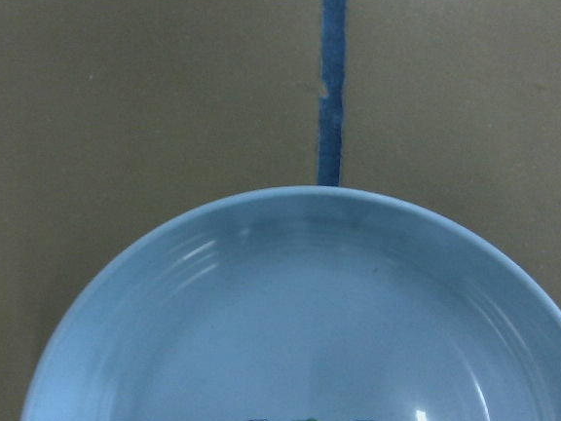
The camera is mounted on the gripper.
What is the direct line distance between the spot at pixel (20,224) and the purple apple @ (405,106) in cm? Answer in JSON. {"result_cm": null}
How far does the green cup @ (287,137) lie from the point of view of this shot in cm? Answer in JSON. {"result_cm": null}
